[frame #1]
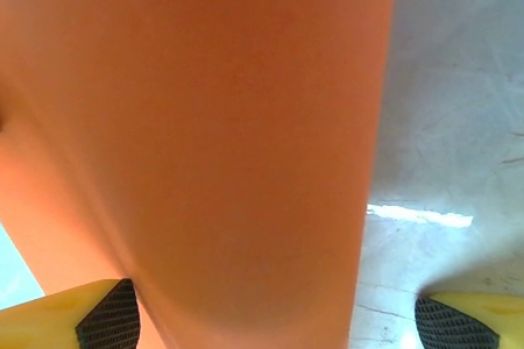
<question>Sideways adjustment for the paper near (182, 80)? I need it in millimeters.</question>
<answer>left 15 millimeters</answer>
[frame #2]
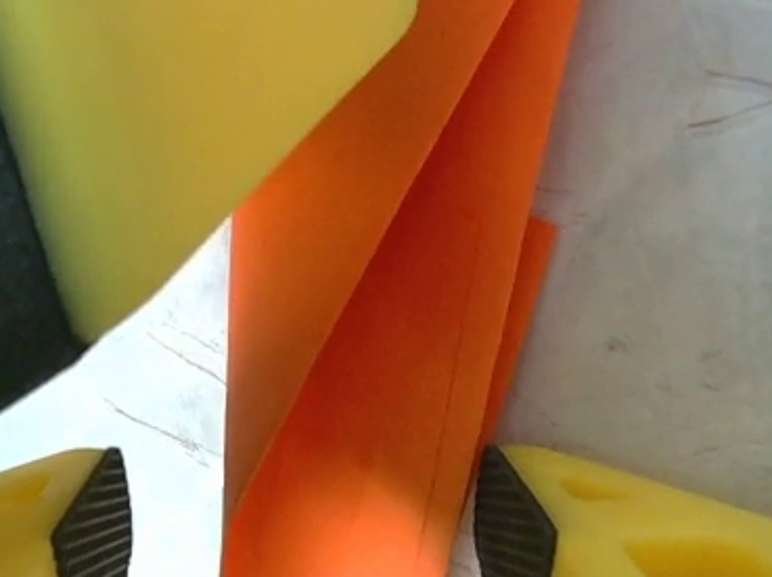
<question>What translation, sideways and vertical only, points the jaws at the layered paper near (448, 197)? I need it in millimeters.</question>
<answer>right 16 millimeters; up 29 millimeters</answer>
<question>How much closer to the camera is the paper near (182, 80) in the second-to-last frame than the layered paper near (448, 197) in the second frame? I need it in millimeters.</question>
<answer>27 millimeters</answer>
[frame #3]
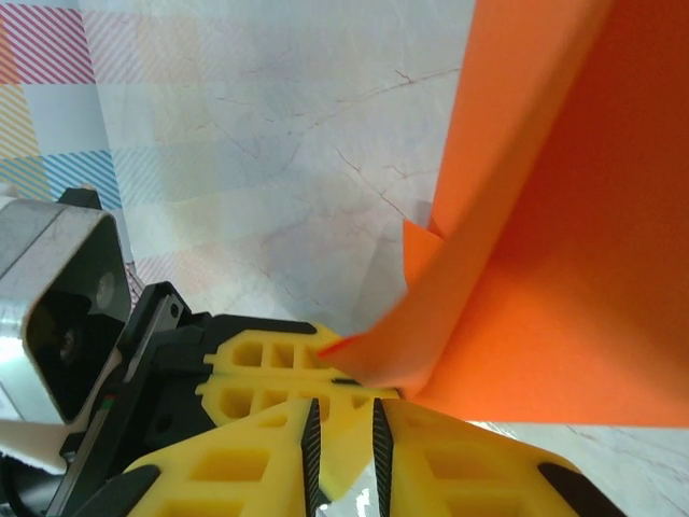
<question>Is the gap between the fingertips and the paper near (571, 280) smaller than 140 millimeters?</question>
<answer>yes</answer>
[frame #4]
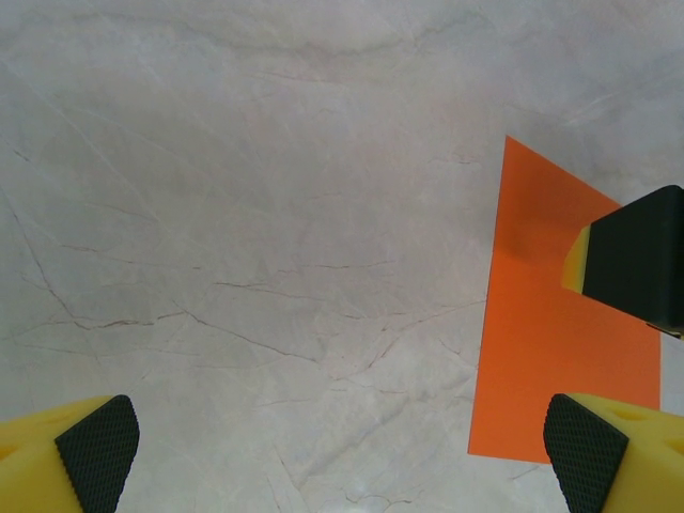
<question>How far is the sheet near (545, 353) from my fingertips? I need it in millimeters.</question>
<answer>209 millimeters</answer>
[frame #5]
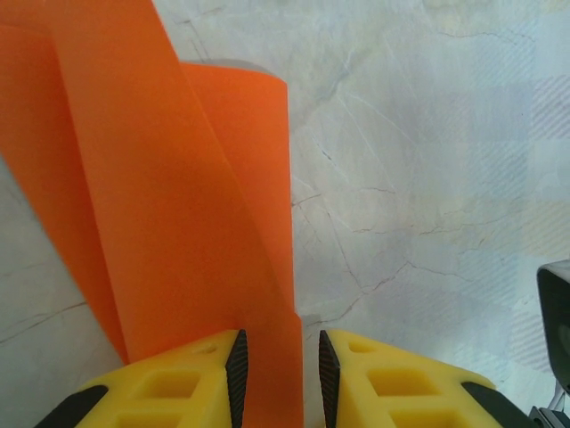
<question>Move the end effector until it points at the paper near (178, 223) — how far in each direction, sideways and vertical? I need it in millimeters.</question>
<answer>left 26 millimeters; up 33 millimeters</answer>
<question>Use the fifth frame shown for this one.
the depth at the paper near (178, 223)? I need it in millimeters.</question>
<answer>86 millimeters</answer>
